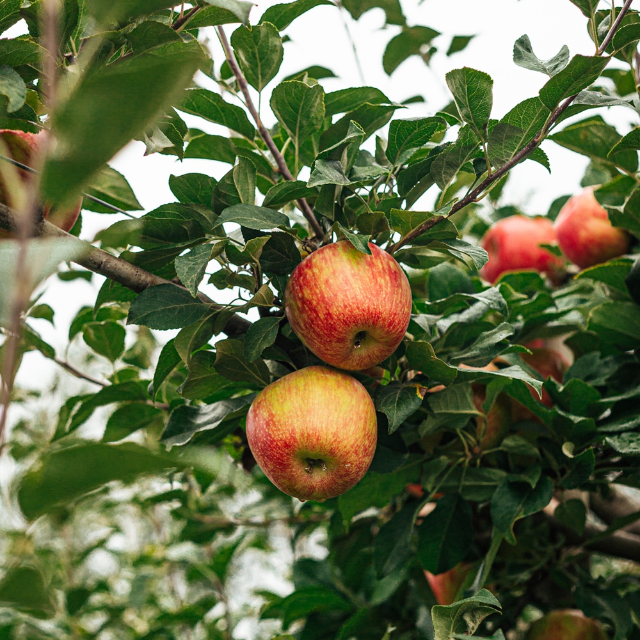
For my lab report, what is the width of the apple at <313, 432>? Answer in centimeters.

7.6 centimeters

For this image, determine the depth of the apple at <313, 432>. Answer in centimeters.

51.8 centimeters

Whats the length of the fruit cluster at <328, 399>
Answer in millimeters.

152 millimeters

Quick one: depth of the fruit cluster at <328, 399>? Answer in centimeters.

52.4 centimeters

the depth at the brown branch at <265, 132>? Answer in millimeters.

591 millimeters

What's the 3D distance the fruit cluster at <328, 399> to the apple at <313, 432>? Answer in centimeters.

2.0 centimeters

